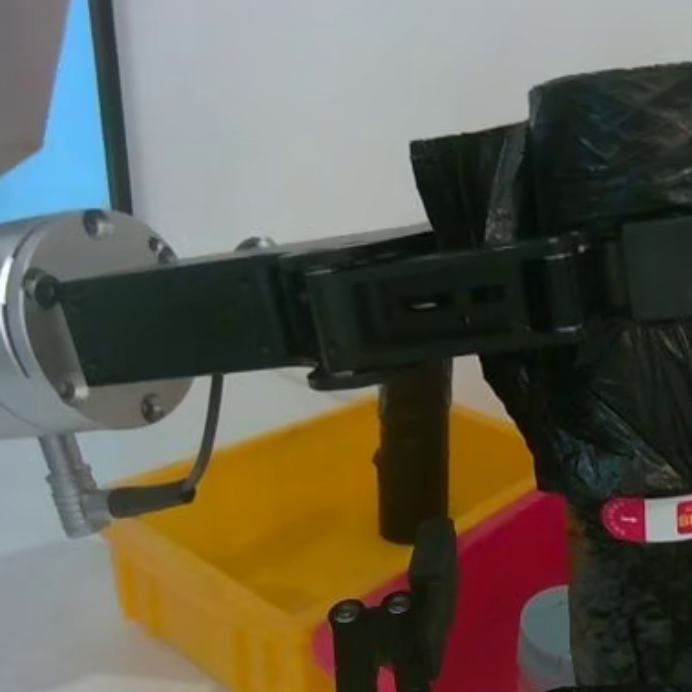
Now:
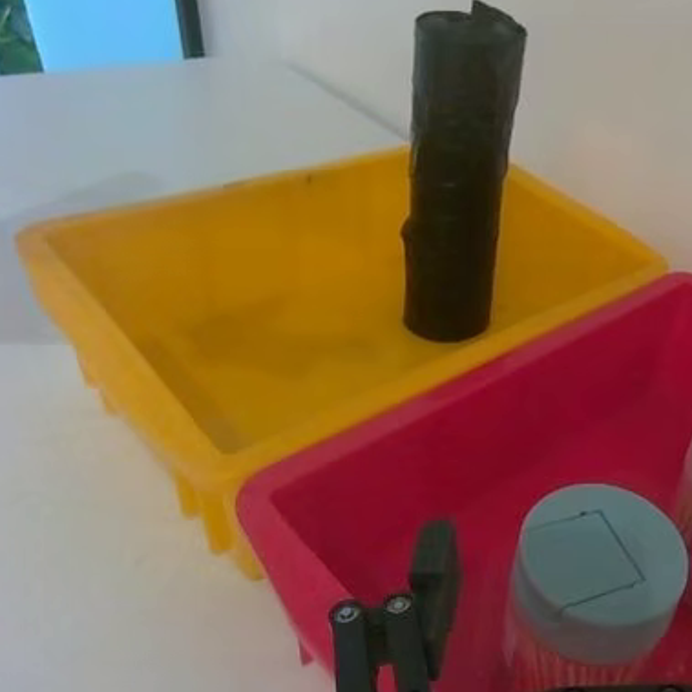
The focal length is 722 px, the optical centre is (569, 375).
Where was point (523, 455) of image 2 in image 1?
[498, 608]
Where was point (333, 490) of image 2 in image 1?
hidden
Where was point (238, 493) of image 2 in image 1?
[309, 639]
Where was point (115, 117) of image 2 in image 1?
hidden
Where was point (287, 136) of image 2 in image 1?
[247, 411]
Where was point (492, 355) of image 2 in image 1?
[467, 527]
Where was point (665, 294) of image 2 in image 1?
hidden
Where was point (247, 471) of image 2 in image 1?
[311, 624]
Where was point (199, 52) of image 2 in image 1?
hidden
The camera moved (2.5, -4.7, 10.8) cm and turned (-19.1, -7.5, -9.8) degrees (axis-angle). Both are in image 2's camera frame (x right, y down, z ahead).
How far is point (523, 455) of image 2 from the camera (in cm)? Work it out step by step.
Match in image 1: (498, 608)
Lens distortion: small
Corrected for the turn = (498, 608) rotated by (19.1, 7.5, 9.8) degrees = (578, 353)
Shift in y = 353 − 455 = -102 px
Pixels from centre = 353 − 375 = -22 px
Depth = (focal length × move down − pixels from centre × move ahead) / shift = (722 × (-4.7) − (-22) × 10.8) / (-102) = (-3393.4 − (-237.6)) / (-102) = -3155.8 / (-102) = 30.9 cm
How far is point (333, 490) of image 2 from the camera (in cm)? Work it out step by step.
Match in image 1: hidden, so can't triangulate
Estimated depth ≈ 23.8 cm
